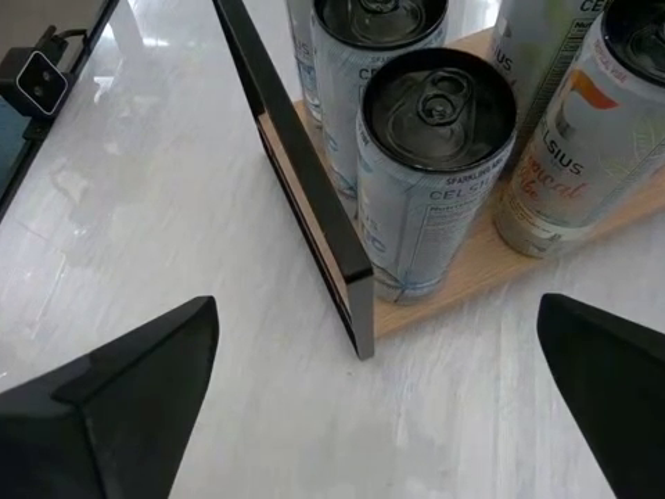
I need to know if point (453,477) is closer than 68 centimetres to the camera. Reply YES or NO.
YES.
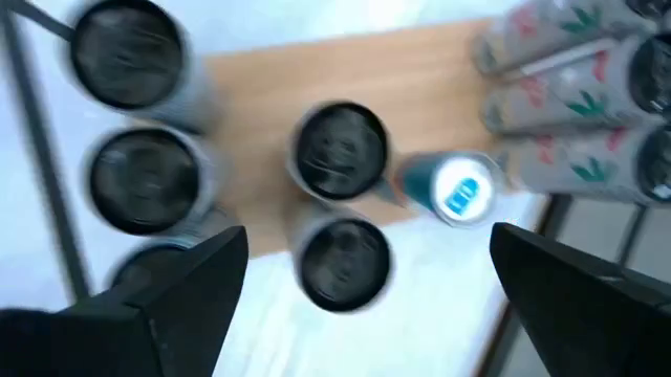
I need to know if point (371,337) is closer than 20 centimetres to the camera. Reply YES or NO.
NO.
